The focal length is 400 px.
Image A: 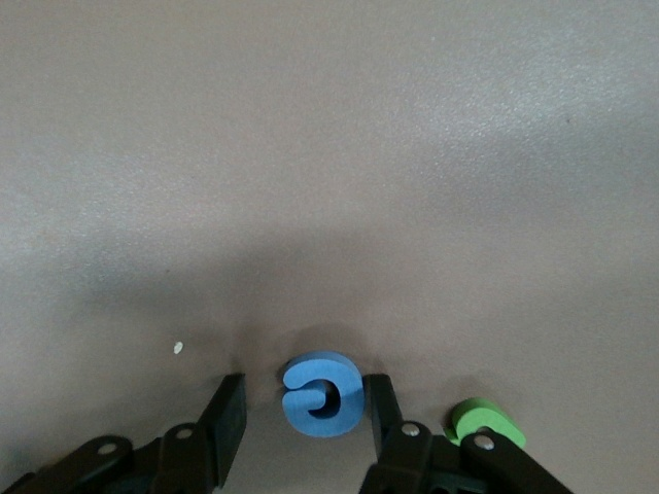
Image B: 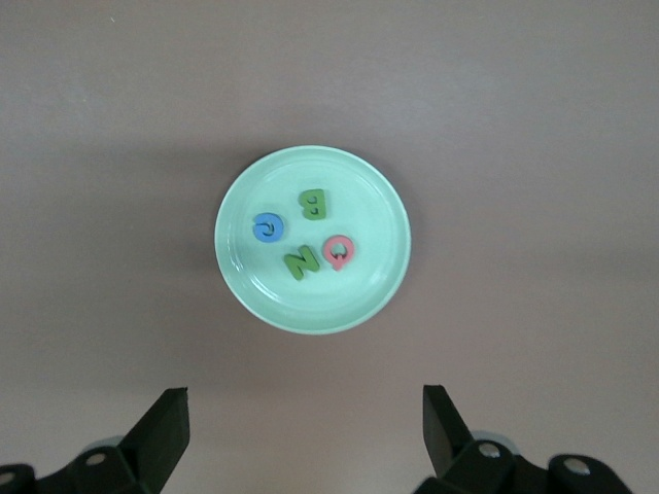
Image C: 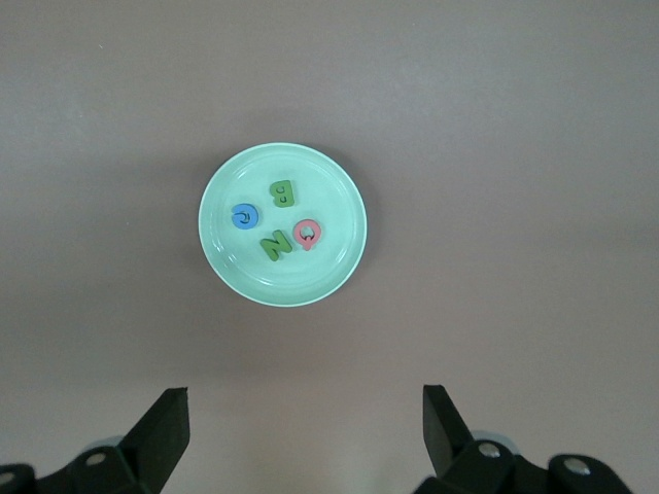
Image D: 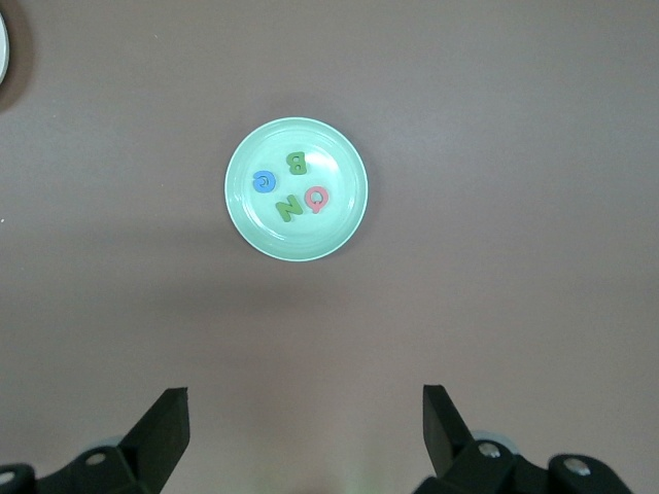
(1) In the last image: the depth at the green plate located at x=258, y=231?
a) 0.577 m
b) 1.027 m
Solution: a
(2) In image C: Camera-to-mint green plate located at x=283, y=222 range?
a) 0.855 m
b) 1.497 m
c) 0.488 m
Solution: c
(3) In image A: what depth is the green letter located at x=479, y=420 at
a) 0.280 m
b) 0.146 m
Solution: b
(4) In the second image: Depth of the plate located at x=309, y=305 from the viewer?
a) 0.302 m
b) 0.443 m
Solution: b
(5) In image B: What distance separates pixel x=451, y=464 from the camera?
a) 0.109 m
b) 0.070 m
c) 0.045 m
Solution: a
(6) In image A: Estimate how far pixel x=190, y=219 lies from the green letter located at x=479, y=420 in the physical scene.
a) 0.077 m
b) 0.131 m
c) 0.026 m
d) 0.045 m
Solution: b
